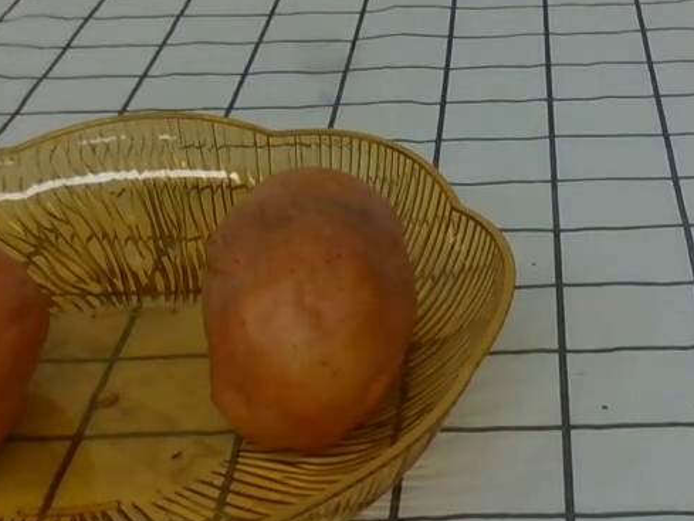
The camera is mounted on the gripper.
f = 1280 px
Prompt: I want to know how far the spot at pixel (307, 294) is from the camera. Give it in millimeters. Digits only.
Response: 340

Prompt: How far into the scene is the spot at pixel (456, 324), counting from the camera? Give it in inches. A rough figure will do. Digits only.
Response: 16

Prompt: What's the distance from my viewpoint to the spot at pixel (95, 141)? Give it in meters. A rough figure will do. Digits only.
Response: 0.48

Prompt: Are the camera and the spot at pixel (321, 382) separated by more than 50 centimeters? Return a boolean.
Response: False

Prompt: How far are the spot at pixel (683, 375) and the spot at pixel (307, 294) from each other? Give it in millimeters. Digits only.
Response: 126

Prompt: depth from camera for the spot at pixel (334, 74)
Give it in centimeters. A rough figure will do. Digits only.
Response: 63

